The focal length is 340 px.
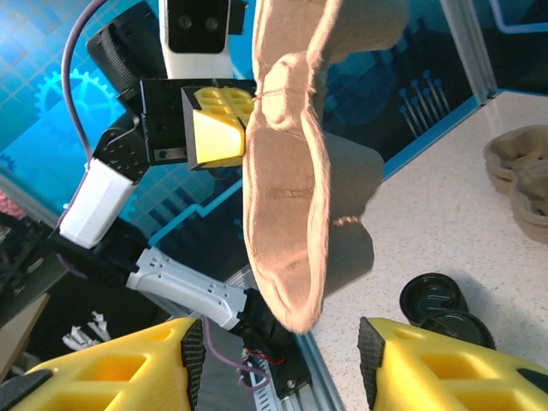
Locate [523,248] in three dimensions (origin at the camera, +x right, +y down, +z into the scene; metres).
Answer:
(0.394, 0.063, 0.526)

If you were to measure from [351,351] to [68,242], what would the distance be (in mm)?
475

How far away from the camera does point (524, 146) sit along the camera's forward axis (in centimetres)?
56.9

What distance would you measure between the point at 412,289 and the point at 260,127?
45.1 cm

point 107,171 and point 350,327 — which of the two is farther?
point 350,327

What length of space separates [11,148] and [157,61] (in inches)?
23.09

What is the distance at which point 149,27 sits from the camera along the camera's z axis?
28.6cm

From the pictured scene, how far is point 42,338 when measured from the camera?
2.001 meters

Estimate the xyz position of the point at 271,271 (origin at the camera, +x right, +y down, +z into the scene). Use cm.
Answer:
(-0.2, 3.2, 17.5)

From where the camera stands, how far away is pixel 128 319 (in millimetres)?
2189

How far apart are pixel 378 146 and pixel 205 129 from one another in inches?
30.28

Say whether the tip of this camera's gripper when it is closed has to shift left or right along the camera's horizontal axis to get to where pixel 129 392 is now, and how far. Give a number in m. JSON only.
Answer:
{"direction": "left", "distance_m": 0.026}

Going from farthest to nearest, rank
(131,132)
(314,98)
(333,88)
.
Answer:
(333,88), (131,132), (314,98)

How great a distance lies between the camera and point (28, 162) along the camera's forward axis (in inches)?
27.59

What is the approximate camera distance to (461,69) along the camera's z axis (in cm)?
86.0

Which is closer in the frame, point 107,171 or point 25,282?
point 107,171

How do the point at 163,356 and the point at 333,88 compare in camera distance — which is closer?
the point at 163,356

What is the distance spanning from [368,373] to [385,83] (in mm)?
857

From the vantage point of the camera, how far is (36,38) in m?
0.616

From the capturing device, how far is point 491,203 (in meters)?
0.618

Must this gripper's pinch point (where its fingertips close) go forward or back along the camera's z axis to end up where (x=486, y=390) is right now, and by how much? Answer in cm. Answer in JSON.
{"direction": "back", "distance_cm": 3.7}

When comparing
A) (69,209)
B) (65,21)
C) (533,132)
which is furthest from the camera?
(65,21)

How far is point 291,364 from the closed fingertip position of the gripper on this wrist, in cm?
58.4

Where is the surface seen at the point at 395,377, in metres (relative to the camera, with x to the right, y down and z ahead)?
(0.024, 0.034, 0.067)

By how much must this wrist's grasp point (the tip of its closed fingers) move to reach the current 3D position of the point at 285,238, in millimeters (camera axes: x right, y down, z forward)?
(4, -18, 97)

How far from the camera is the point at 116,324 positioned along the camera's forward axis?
217.1cm

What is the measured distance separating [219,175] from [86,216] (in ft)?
1.359
